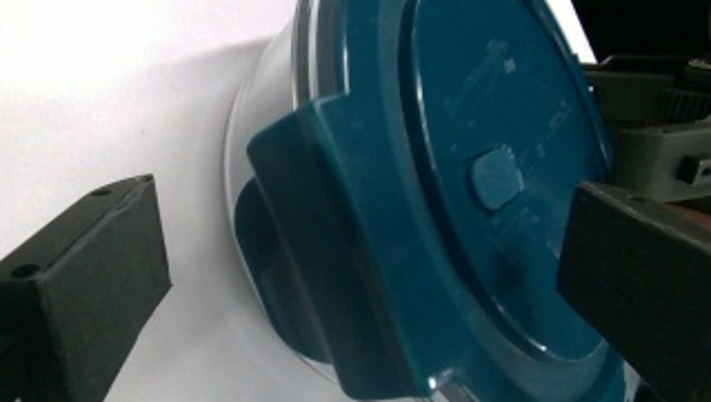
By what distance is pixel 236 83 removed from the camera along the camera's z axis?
153 millimetres

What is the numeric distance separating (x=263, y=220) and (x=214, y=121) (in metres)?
0.067

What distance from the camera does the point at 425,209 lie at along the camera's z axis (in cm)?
8.8

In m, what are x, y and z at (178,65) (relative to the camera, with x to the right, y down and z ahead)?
(-0.052, -0.039, 0.139)

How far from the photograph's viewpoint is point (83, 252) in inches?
2.61

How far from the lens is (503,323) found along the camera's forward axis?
0.314 ft

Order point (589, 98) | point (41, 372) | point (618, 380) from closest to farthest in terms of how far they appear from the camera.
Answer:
point (41, 372)
point (618, 380)
point (589, 98)

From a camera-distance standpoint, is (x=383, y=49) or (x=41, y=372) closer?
(x=41, y=372)

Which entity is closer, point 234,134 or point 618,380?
point 618,380

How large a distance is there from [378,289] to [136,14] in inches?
4.31

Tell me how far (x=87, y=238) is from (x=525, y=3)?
0.136 metres

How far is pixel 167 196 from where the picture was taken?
0.411 ft

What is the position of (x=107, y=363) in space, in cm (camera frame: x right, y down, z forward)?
(-3.9, 2.5, 7.2)

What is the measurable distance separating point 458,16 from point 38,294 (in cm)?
10.0

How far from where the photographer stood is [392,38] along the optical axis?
0.305ft

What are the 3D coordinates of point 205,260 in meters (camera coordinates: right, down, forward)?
(-0.041, 0.016, 0.128)

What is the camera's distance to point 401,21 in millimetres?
98

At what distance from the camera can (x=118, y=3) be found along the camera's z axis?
130 mm

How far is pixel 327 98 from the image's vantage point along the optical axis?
0.076 meters

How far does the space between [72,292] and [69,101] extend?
68 mm

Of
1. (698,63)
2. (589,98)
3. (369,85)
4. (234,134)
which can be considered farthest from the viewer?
(698,63)

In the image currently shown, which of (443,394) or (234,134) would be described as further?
(234,134)

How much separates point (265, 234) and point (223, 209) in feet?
0.177
